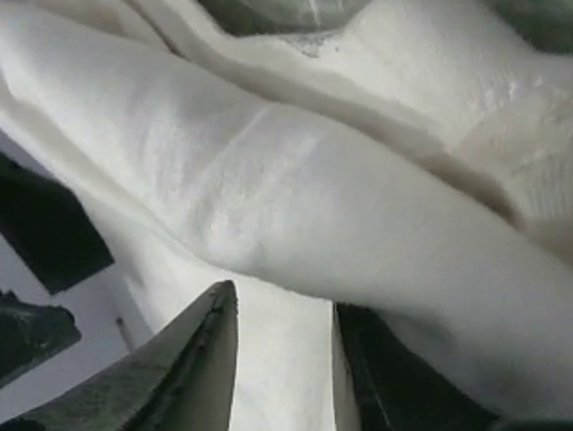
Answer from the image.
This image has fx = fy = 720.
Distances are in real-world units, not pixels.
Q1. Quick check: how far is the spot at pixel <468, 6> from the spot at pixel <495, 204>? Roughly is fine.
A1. Best guess: 26 millimeters.

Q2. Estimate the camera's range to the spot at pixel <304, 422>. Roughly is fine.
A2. About 179 millimeters from the camera.

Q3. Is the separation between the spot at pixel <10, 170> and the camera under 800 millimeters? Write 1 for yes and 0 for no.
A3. 1

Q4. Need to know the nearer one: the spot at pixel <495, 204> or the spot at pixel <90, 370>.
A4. The spot at pixel <495, 204> is in front.

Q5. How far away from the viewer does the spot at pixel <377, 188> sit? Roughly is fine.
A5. Around 105 millimeters.

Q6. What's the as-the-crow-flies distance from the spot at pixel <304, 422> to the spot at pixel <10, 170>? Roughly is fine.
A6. About 226 millimeters, straight-line.

